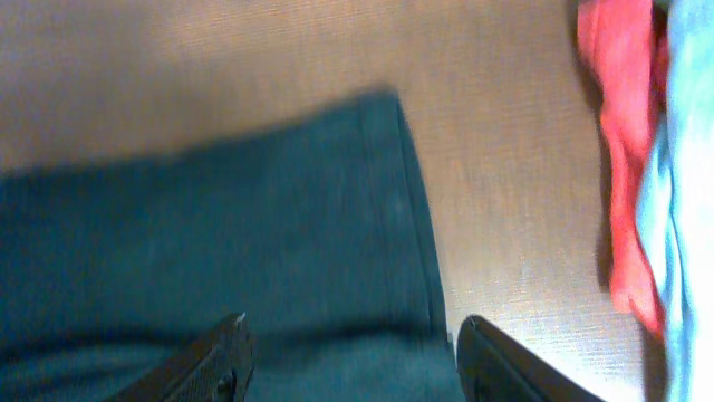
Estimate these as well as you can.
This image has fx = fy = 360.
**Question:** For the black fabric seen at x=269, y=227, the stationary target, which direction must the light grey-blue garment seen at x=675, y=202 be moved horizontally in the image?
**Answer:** left

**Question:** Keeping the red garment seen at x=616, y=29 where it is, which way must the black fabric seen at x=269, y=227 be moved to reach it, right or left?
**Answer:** right

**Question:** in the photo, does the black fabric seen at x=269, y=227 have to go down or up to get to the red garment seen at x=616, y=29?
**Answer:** up

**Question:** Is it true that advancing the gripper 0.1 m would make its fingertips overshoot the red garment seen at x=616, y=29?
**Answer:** No.

